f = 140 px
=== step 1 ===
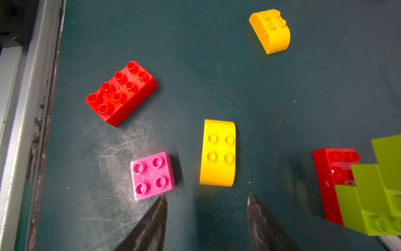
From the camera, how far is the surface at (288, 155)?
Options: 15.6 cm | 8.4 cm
15.6 cm
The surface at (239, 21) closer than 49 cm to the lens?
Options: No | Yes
Yes
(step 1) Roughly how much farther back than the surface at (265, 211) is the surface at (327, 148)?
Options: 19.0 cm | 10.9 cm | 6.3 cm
6.3 cm
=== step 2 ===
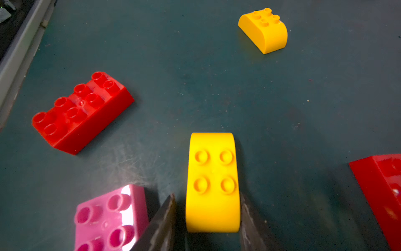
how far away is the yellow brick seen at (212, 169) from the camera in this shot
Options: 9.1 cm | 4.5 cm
9.1 cm
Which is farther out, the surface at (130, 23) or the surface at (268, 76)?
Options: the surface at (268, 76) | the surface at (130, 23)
the surface at (130, 23)
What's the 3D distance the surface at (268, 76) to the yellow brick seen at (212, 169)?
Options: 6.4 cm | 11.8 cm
11.8 cm
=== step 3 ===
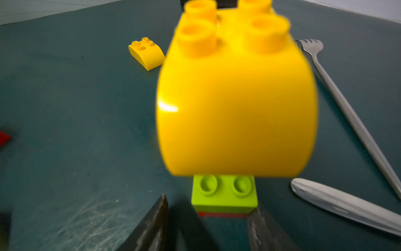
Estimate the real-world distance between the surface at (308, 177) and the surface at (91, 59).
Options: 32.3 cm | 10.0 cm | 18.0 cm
32.3 cm
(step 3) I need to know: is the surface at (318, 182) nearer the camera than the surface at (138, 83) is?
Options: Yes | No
Yes
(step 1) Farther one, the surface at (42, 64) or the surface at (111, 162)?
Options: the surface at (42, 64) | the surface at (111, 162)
the surface at (42, 64)
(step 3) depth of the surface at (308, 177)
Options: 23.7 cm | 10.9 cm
10.9 cm
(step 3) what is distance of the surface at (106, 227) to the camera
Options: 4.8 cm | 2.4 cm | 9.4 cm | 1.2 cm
9.4 cm
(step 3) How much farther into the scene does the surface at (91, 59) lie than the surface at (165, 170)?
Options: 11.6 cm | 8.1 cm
11.6 cm
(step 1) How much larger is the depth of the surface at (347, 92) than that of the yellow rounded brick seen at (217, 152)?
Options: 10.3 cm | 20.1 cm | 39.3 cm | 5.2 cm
5.2 cm
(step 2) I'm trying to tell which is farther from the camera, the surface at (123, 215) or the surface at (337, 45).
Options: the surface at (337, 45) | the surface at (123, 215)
the surface at (337, 45)
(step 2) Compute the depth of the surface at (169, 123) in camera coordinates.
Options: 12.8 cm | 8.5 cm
12.8 cm
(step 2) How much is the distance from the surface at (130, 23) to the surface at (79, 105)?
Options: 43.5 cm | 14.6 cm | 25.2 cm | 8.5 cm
14.6 cm
